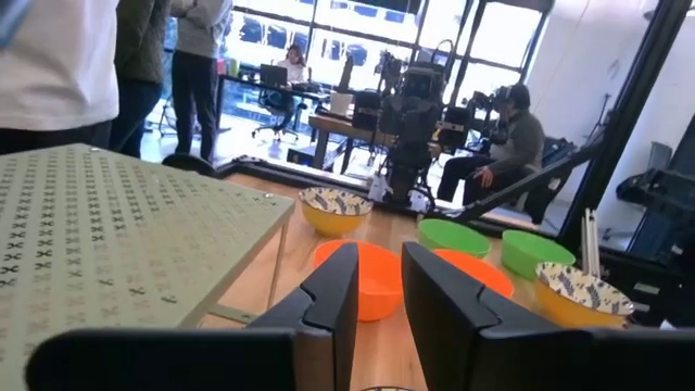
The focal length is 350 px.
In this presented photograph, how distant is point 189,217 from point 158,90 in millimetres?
1589

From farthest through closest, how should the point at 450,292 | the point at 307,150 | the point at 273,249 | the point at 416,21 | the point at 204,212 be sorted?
the point at 416,21, the point at 307,150, the point at 273,249, the point at 204,212, the point at 450,292

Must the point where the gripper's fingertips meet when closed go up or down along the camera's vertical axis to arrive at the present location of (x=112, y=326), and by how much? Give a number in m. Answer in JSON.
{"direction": "down", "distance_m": 0.032}

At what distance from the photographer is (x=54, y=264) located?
16.5 centimetres

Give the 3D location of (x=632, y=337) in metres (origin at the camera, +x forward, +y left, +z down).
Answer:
(0.035, -0.028, 0.014)

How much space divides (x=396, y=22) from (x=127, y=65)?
112.60 inches

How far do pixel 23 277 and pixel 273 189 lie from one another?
58.1 cm

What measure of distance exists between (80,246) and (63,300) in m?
0.047

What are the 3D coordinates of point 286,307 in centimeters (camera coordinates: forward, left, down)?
(6.5, 1.2, 2.0)

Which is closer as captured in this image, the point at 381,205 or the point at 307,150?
the point at 381,205

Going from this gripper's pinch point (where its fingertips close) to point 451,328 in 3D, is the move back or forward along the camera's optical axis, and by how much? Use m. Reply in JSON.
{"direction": "back", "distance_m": 0.041}

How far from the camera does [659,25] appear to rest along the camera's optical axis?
604 mm

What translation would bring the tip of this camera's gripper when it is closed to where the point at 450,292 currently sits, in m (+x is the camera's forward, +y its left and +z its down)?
(-0.038, -0.010, 0.000)

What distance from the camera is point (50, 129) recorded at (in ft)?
2.262

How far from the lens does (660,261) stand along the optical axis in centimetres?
75.0

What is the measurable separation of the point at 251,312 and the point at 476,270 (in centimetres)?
31.0

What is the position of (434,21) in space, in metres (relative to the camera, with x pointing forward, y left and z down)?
(3.402, -0.825, -1.730)

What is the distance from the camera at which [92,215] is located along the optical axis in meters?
0.215

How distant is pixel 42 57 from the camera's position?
24.79 inches

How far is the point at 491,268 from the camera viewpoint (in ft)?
1.597

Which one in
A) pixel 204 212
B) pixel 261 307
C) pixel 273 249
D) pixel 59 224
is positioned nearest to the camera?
pixel 59 224

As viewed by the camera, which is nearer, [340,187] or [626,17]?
[340,187]

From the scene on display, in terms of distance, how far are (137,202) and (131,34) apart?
4.967ft

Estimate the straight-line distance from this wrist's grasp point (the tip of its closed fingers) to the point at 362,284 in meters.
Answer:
0.356

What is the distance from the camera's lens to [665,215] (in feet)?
2.420

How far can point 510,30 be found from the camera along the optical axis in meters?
3.144
